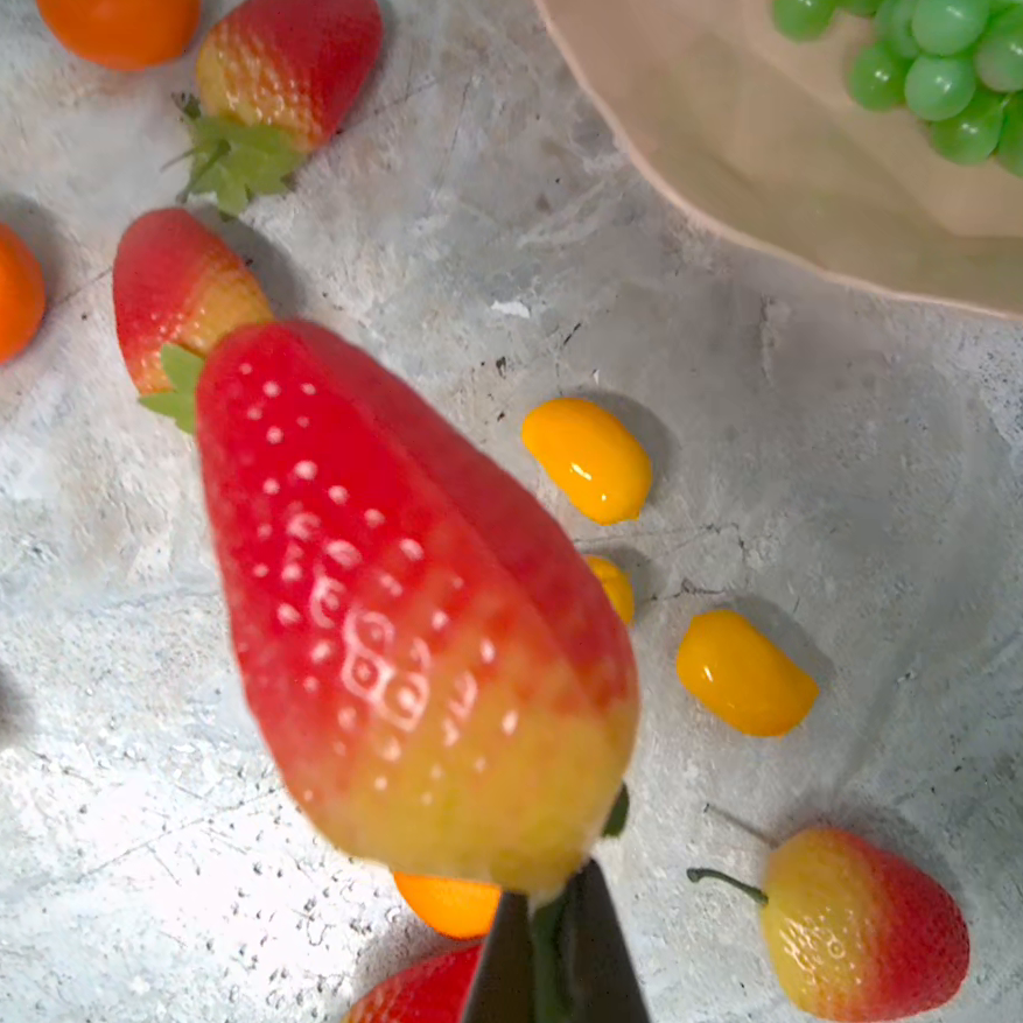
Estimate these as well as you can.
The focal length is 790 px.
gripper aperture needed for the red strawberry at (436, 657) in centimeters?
It's about 3.8cm across.
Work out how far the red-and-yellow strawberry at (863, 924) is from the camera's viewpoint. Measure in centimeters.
About 19.7cm.
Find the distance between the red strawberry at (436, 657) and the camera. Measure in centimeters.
I'd estimate 7.3cm.
